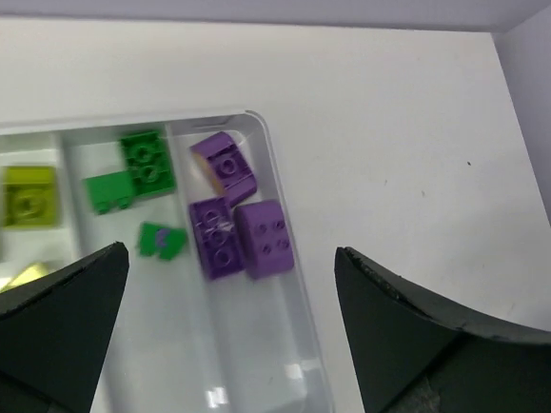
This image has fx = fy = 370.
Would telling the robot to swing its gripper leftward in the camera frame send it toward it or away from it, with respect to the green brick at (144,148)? toward it
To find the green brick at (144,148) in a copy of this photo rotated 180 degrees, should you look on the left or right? right
